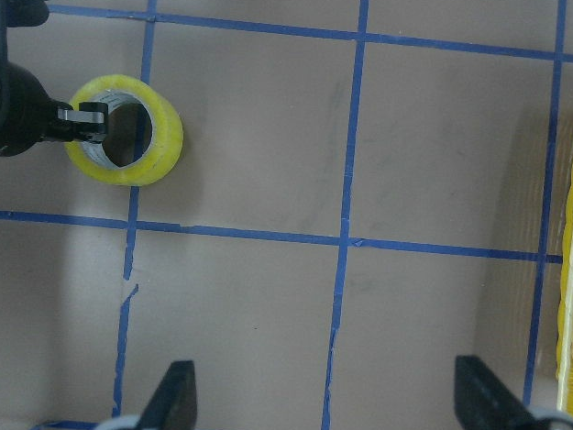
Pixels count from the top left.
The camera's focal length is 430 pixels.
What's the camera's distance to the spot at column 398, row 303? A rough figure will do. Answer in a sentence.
The z-distance from the camera to the spot at column 398, row 303 is 19 inches.
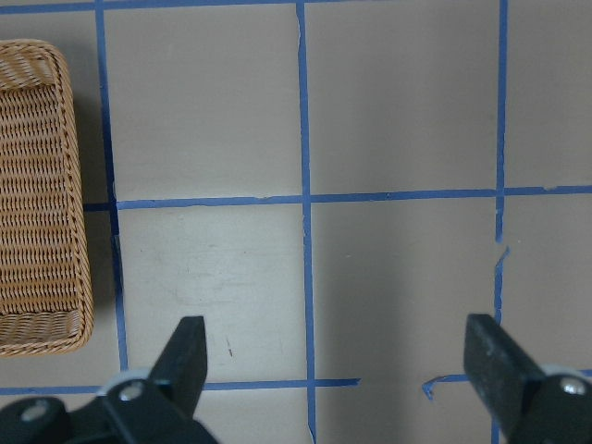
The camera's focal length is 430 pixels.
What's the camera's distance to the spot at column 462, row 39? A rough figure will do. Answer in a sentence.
The z-distance from the camera to the spot at column 462, row 39 is 20 inches.
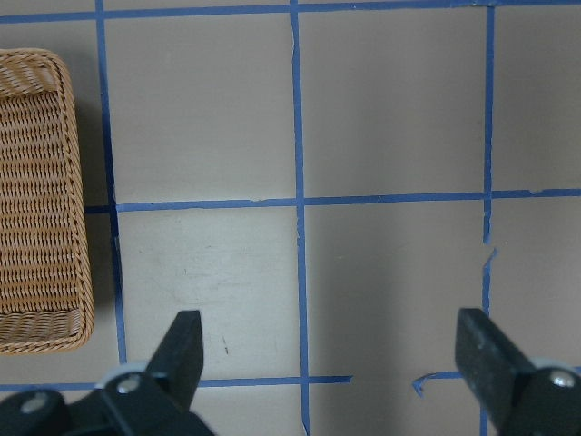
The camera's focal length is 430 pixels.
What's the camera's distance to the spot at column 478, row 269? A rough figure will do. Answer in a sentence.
The z-distance from the camera to the spot at column 478, row 269 is 22 inches.
